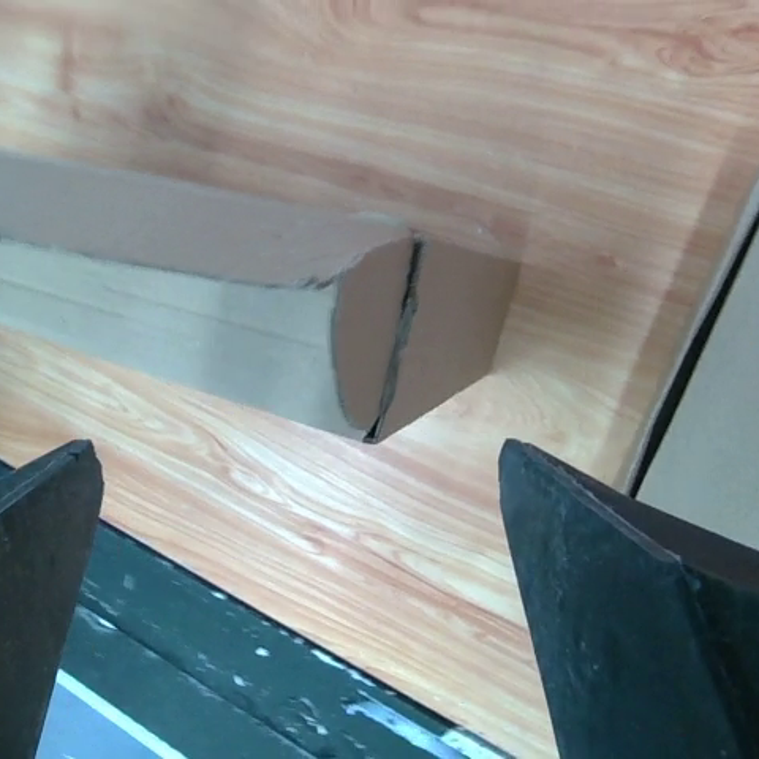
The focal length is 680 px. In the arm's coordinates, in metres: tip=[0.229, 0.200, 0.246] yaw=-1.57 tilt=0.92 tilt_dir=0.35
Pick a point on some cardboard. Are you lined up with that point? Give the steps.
Cardboard: at (313, 315)
Going straight down, the gripper lands at: (476, 395)
Error right in the image: about 0.003 m
Error up in the image: about 0.031 m
Image right, in the arm's axes = (cos(yaw), sin(yaw)) = (cos(-1.57), sin(-1.57)) = (0.001, -1.000)
Image up, in the arm's axes = (-sin(yaw), cos(yaw)) = (1.000, 0.001)
Move = error right * image right + error up * image up = 0.003 * (0.001, -1.000) + 0.031 * (1.000, 0.001) = (0.031, -0.003) m
Target = tip + move = (0.229, 0.200) + (0.031, -0.003) = (0.260, 0.197) m
Length of the move = sqrt(0.031^2 + (-0.003)^2) = 0.031 m
Lined up (within 0.02 m)? 0.031 >= 0.02, so no
